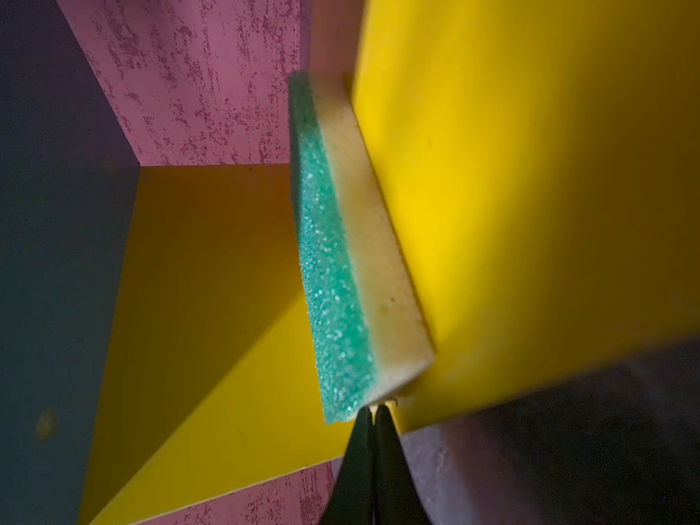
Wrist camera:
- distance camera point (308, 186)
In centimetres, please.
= 9.7
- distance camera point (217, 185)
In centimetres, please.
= 22.5
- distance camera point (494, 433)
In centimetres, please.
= 6.9
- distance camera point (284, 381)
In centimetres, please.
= 16.2
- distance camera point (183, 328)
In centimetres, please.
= 16.6
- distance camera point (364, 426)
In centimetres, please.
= 8.3
